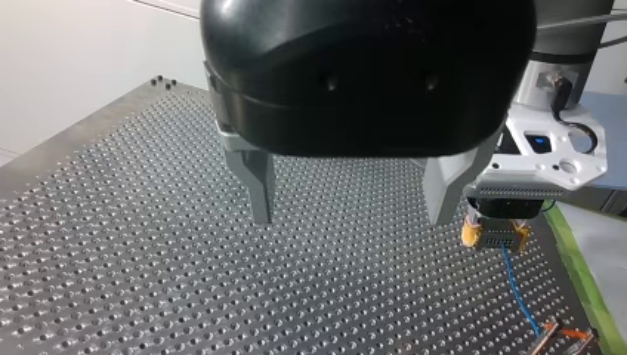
Report the point-to-point distance between the surface at (201, 92) and the surface at (8, 74). Use a full sentence.

distance from the surface at (201, 92) to the surface at (8, 74) is roughly 542 millimeters

Where along the depth axis is the surface at (283, 265), counting from the camera? Use a full sentence.

The depth at the surface at (283, 265) is 545 millimeters.

depth from camera for the surface at (36, 167)
Use a full sentence.

The surface at (36, 167) appears at a camera distance of 584 millimeters.

how far is it the surface at (36, 167) to the surface at (87, 230)
Use a full sentence.

A straight line from the surface at (36, 167) to the surface at (87, 230) would be 145 millimeters long.

What's the z-distance of the surface at (8, 74) from the camera? Use a full sentence.

The depth at the surface at (8, 74) is 1089 millimeters.

Is distance camera to the surface at (201, 92) smaller than 700 millimeters?

no

